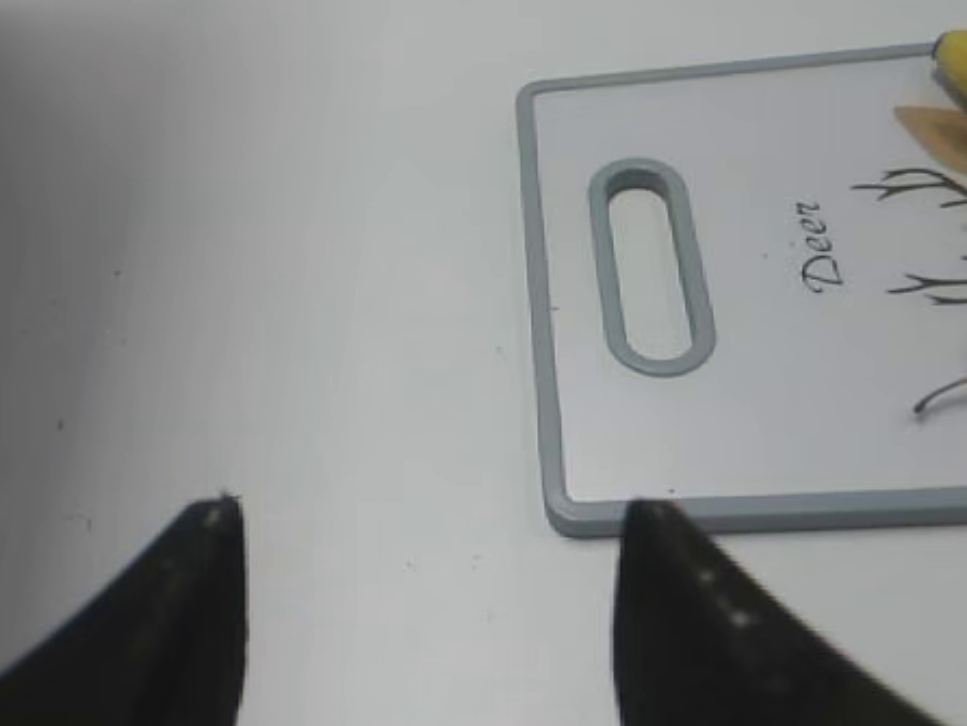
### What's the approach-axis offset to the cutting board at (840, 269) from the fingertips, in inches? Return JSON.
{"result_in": 11.0}

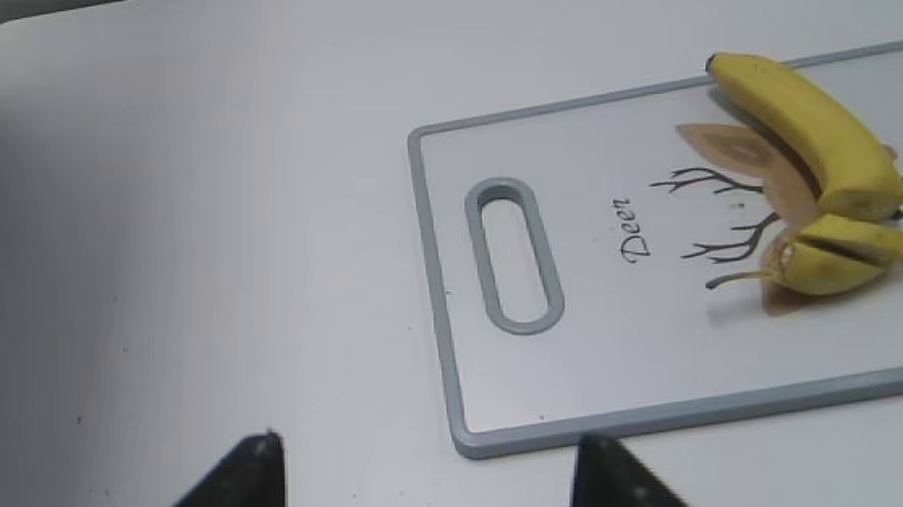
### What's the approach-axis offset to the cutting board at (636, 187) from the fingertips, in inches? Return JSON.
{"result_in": 13.0}

